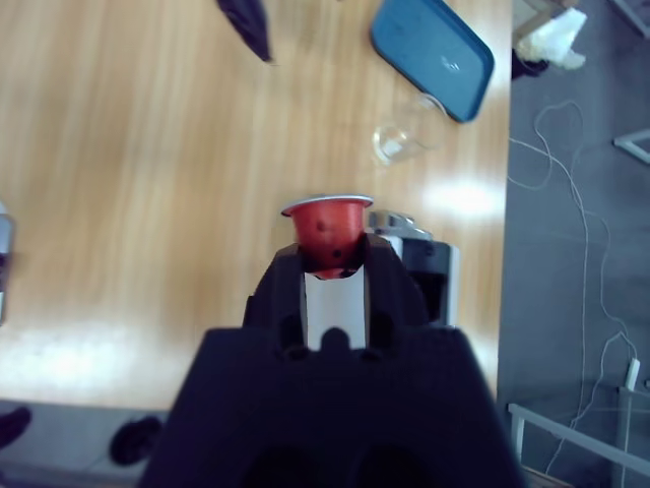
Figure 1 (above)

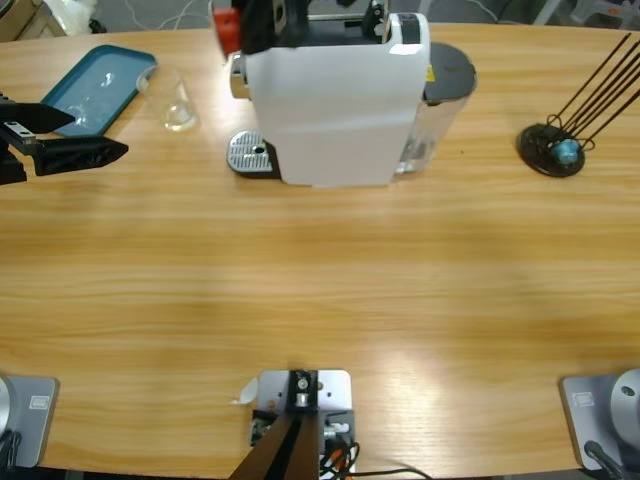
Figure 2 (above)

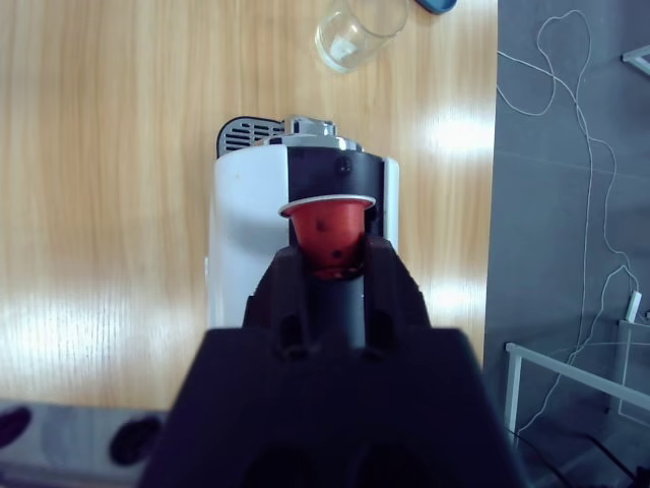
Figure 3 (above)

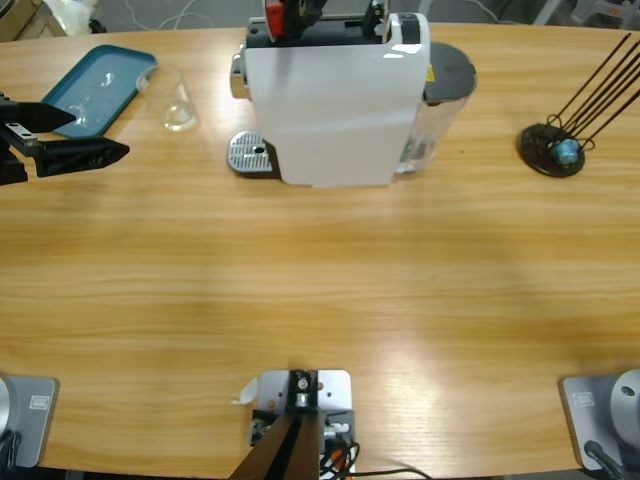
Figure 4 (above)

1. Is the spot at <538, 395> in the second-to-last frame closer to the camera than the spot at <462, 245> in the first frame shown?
No
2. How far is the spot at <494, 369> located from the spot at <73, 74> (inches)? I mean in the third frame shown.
Approximately 78.6 inches
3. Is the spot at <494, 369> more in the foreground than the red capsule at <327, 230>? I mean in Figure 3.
No
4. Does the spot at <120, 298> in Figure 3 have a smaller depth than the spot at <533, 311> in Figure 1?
Yes
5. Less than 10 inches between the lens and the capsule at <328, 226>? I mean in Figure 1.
Yes
